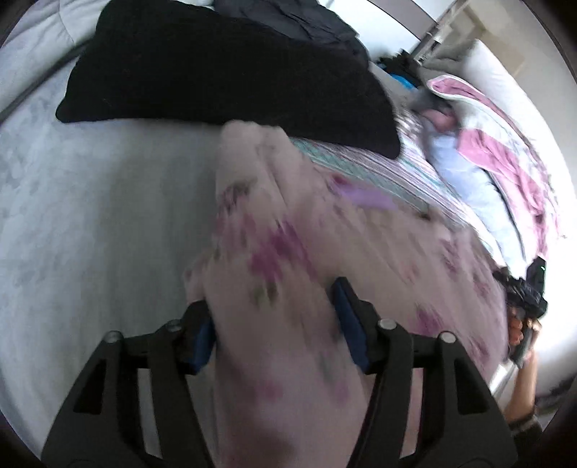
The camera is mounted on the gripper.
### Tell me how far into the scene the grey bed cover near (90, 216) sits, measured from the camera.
0.140 m

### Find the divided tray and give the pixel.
not in this picture

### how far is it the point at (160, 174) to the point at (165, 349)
0.176 m

